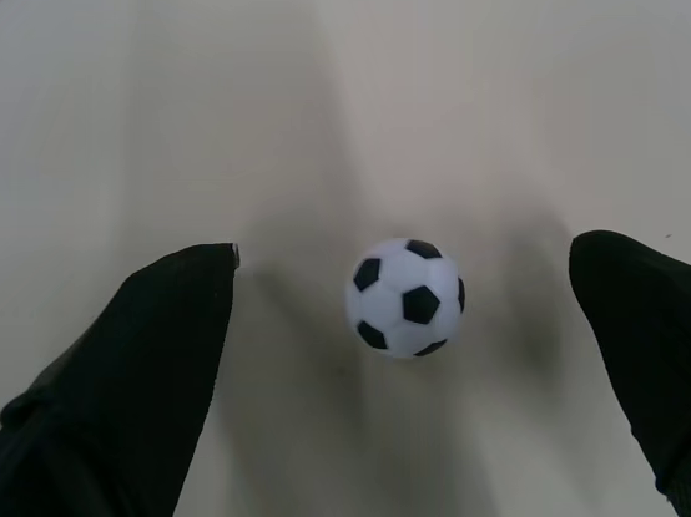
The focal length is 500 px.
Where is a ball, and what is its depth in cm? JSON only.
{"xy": [405, 289], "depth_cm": 9.5}
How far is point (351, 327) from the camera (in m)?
0.10
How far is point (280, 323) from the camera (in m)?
0.10
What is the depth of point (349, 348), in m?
0.10
